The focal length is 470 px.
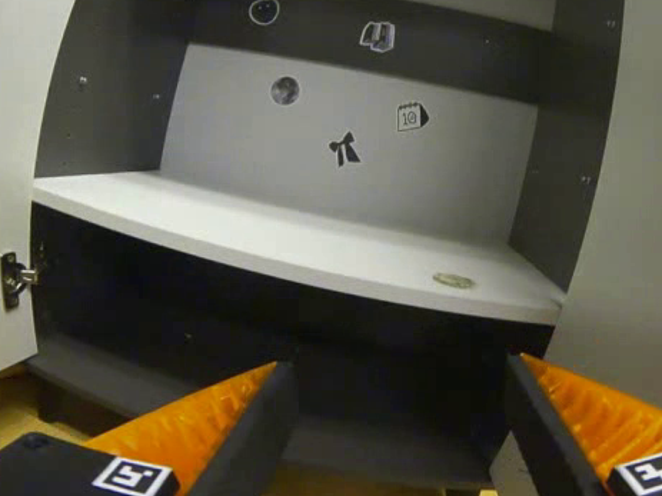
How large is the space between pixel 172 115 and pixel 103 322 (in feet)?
1.056

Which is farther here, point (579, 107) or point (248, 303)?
point (248, 303)

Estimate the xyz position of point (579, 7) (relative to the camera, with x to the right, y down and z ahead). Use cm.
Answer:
(26.1, -28.0, 36.7)

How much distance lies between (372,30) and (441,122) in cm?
15.6

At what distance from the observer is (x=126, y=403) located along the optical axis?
41.9 cm

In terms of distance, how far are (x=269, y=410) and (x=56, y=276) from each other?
414 mm

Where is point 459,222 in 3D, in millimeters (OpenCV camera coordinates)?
(159, -34, 552)

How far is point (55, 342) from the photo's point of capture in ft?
1.500

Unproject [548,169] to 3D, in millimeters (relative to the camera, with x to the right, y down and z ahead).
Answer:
(227, -88, 435)

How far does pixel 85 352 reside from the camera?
1.544 ft

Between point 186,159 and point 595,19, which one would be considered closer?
point 595,19

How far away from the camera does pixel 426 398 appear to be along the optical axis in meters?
0.528

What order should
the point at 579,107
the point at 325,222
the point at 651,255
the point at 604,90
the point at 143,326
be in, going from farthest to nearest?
the point at 143,326, the point at 325,222, the point at 579,107, the point at 604,90, the point at 651,255

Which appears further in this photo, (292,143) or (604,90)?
(292,143)

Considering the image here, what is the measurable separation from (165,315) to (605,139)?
1.883 feet

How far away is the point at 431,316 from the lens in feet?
1.974

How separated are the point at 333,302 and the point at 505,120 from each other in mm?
345

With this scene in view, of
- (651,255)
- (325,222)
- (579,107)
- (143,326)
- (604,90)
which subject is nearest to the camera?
(651,255)

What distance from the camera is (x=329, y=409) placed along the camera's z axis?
48.9cm

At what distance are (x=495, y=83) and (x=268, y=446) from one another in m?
0.518

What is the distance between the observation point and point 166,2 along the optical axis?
0.447 meters

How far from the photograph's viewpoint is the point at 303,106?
21.19 inches

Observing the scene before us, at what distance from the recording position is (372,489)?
0.492 m
